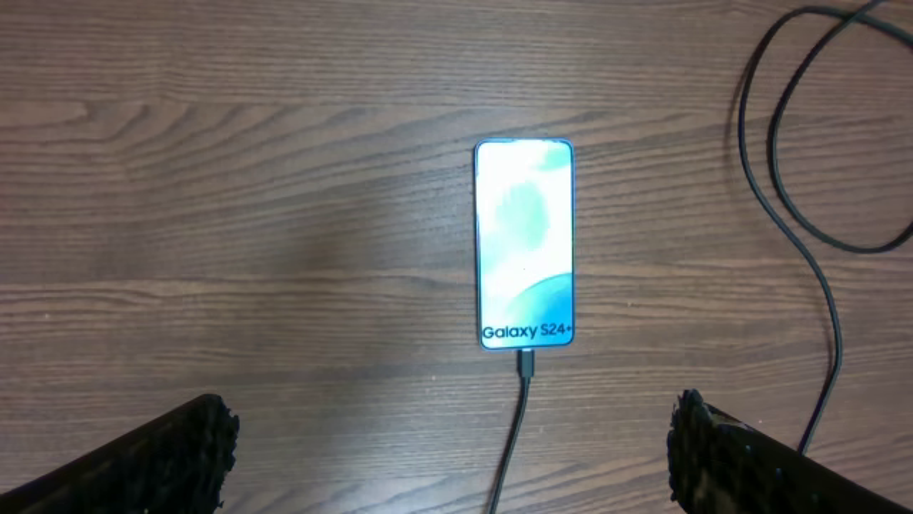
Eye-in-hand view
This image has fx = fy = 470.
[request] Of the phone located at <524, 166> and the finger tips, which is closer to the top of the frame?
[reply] the phone located at <524, 166>
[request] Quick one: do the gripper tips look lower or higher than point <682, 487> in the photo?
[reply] higher
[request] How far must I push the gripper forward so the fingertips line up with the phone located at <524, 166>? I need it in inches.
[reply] 10.6
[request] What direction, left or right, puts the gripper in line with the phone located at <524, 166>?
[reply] right
